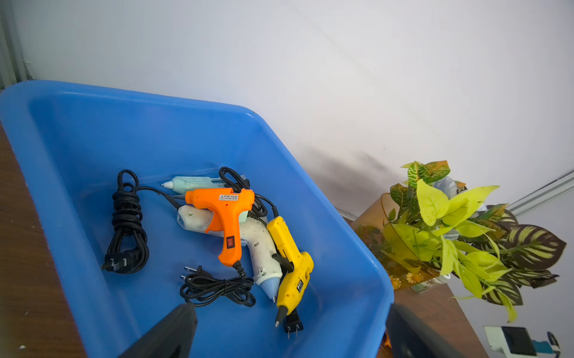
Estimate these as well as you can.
Only counting the approach direction, the yellow glue gun is forward of the fingertip plane by 0.184 meters.
Only counting the approach direction, the blue storage box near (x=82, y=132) is forward of the fingertip plane by 0.172 meters.
In the plane at right angles to the fingers, the tool must move to align with the blue storage box by 0.233 meters left and 0.044 meters up.
In this image, the yellow glue gun sits on the gripper's right.
